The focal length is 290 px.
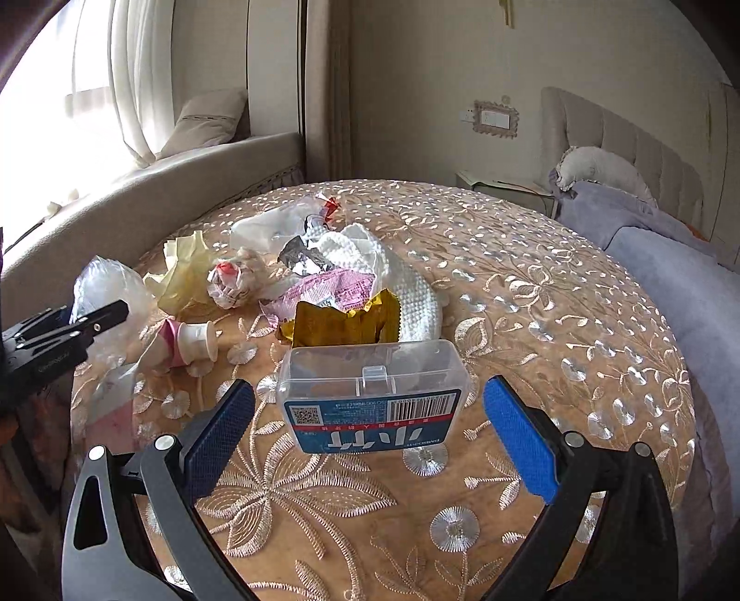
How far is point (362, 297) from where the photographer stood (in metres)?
0.209

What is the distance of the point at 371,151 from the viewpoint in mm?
1422

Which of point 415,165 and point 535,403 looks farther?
point 415,165

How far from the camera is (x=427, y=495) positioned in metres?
0.117

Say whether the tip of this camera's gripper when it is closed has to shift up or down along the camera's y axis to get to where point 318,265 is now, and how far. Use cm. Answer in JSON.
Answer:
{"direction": "up", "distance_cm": 6.8}

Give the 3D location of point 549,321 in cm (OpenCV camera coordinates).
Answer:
(16.5, 1.6, 22.5)

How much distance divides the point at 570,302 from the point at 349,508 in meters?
0.280

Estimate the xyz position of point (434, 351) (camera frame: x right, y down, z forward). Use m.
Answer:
(0.029, 0.022, 0.126)

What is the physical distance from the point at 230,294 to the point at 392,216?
28.9 centimetres

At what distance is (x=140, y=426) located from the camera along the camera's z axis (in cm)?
13.1

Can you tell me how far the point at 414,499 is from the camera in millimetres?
115

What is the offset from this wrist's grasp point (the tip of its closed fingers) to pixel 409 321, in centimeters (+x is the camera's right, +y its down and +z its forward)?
(2.8, -2.3, 7.8)

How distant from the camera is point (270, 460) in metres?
0.131

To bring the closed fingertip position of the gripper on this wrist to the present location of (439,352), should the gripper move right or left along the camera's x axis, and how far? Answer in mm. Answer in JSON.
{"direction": "right", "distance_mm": 30}

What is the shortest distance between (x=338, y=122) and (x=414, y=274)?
1.105m

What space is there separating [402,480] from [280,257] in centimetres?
21.2

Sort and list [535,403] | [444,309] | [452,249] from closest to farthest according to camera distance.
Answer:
[535,403] → [444,309] → [452,249]

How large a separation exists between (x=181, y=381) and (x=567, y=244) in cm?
52.3

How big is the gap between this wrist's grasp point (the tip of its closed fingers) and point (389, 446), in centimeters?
3.7

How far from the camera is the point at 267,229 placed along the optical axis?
0.274 metres

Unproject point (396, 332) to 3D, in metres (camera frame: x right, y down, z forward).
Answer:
(0.016, 0.017, 0.169)

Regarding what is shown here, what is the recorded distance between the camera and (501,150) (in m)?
1.335

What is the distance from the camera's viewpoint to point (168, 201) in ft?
1.302

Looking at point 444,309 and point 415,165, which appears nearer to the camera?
point 444,309

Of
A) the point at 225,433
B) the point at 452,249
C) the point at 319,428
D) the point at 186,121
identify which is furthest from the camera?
the point at 186,121

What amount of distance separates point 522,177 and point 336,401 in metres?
1.740
